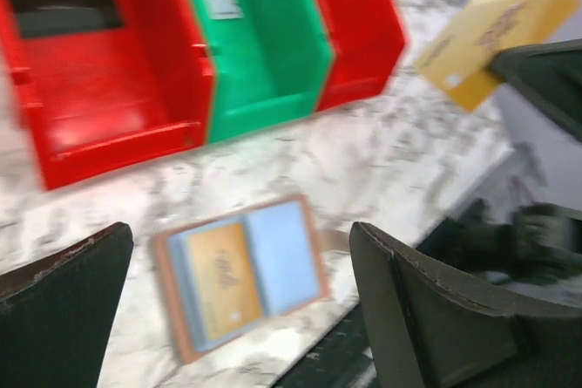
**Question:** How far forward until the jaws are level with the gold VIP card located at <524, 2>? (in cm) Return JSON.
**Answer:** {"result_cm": 14.7}

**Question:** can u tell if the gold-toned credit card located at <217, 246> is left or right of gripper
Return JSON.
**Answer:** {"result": "left"}

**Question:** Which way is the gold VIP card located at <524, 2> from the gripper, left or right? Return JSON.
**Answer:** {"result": "right"}

